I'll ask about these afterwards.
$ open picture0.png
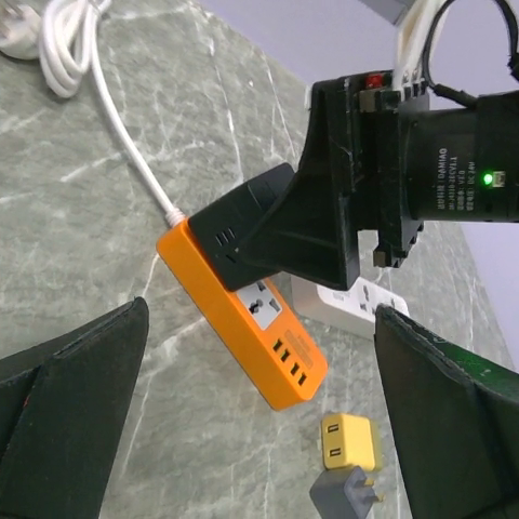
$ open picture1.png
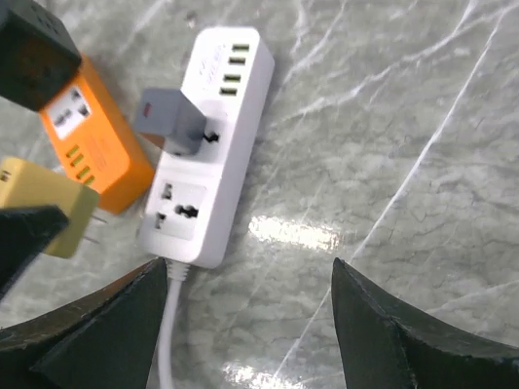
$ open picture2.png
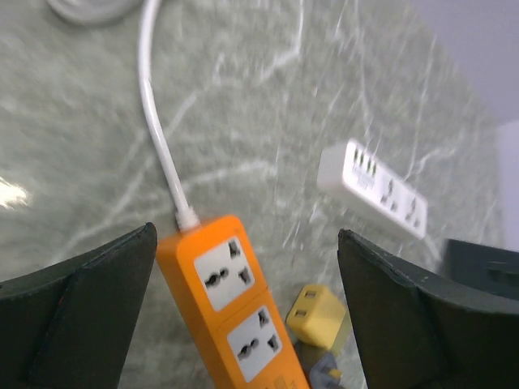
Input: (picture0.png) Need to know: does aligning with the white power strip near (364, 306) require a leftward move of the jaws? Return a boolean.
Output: False
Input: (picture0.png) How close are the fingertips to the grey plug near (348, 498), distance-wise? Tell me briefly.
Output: Estimated at 210 millimetres.
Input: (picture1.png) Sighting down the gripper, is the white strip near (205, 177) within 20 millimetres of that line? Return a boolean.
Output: False
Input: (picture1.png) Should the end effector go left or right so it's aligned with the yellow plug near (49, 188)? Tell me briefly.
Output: The yellow plug near (49, 188)? left.
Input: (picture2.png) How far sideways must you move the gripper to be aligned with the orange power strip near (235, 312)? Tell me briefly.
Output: About 8 millimetres left.
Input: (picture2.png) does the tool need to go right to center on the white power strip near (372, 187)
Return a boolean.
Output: True
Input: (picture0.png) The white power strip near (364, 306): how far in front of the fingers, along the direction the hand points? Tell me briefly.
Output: 153 millimetres.
